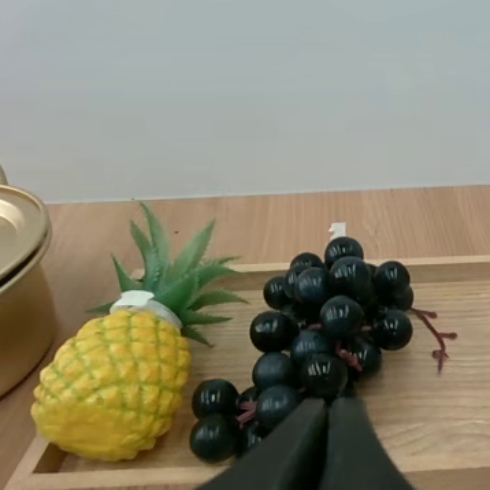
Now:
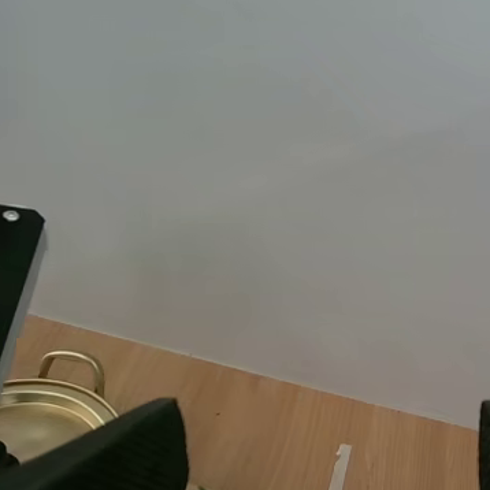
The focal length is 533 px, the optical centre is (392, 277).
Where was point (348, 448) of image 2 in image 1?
[341, 224]
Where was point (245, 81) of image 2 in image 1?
out of view
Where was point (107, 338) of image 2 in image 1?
hidden
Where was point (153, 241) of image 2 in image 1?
[32, 25]
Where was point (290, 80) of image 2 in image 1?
out of view
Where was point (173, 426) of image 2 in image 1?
on the gripper
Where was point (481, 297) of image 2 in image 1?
out of view
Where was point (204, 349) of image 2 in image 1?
[145, 183]
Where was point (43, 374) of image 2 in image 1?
out of view
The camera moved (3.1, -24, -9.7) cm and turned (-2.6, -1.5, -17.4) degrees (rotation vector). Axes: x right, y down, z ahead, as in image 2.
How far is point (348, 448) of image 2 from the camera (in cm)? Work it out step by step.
Same point in image 1: (341, 224)
Lens distortion: small
Without the rotation = (341, 224) rotated by (2.6, 1.5, 17.4) degrees = (376, 189)
Parallax in y = 189 - 448 = -259 px
Pixels from centre = 189 - 277 = -88 px
Depth = (focal length * move down - pixels from centre * move ahead) / parallax = (533 * (-24) - (-88) * (-9.7)) / (-259) = (-12792 - 853.6) / (-259) = -13645.6 / (-259) = 52.7 cm
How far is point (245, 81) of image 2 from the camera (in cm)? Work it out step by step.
Same point in image 1: out of view, so can't triangulate
Depth ~ 37.6 cm
